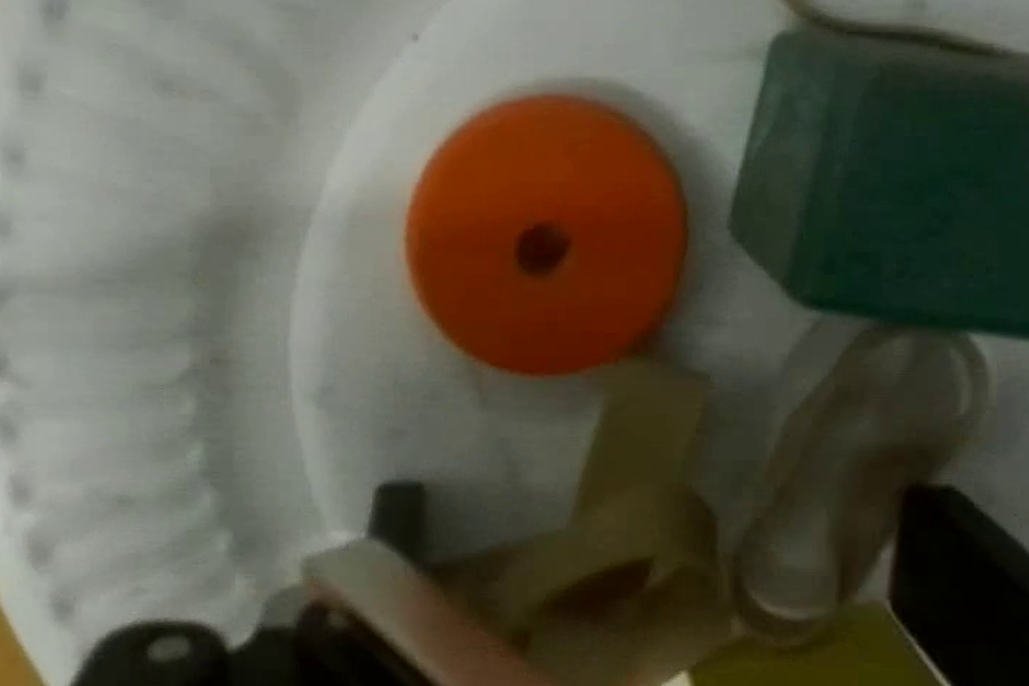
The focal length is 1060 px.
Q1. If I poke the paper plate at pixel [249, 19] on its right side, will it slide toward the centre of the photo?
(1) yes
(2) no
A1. 2

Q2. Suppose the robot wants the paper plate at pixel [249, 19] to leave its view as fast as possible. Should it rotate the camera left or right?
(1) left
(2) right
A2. 2

